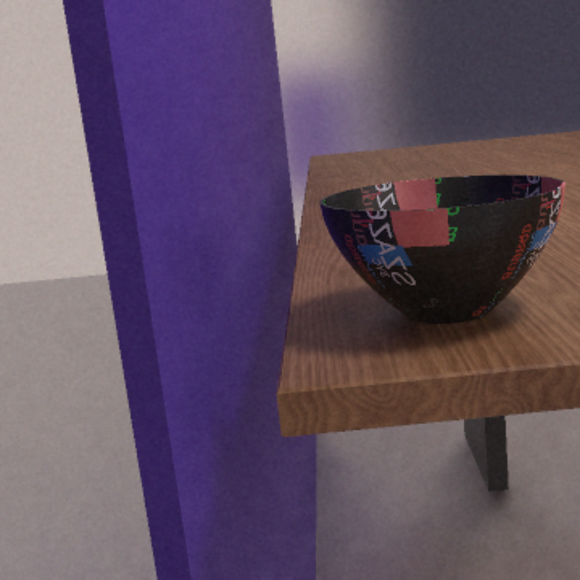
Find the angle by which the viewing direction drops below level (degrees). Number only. 13
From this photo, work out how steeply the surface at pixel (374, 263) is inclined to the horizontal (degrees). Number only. 61
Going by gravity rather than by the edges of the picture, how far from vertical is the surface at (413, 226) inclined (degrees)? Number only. 10
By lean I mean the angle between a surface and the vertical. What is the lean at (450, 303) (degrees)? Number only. 43
